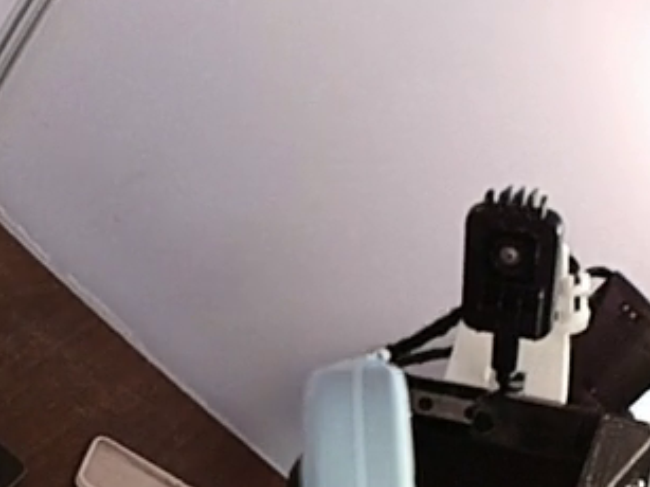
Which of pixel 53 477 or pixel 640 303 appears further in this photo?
pixel 53 477

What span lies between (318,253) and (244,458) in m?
0.245

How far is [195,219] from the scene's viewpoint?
2.717 feet

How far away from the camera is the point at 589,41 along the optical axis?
0.702 m

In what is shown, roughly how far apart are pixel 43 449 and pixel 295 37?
1.636 feet

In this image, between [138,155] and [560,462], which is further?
[138,155]

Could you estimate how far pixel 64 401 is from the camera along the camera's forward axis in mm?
648

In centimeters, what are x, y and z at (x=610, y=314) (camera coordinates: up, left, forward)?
(-3.2, -13.8, 32.4)

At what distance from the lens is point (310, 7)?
29.99 inches

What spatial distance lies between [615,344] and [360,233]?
0.480 m

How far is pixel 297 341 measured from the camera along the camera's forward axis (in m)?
0.822

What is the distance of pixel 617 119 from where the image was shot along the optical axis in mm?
707

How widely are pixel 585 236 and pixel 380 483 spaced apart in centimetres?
71.6

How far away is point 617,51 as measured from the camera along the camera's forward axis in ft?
2.284

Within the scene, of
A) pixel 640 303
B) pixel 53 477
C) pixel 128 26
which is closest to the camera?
pixel 640 303

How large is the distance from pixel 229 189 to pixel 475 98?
29.2 centimetres

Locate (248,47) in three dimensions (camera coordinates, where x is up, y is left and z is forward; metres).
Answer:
(0.221, 0.085, 0.783)

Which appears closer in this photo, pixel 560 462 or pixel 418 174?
pixel 560 462

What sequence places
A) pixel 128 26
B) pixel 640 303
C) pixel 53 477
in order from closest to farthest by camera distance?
1. pixel 640 303
2. pixel 53 477
3. pixel 128 26

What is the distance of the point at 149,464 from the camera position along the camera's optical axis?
63.5 cm

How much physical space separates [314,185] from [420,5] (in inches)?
9.02

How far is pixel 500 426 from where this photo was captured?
0.257m

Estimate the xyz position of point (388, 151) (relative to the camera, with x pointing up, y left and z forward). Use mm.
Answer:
(100, -68, 767)
